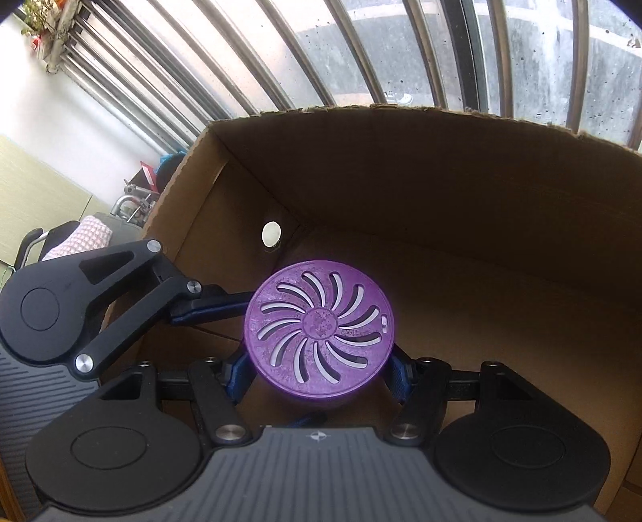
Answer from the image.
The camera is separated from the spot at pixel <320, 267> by 0.123 m.
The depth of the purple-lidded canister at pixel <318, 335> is 0.106 m.
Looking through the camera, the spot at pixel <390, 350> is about 0.102 m away.
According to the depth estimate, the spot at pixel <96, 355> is 0.102 m from the camera.
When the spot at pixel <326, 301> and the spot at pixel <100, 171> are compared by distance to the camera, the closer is the spot at pixel <326, 301>.
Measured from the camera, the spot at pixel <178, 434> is 0.051 m away.
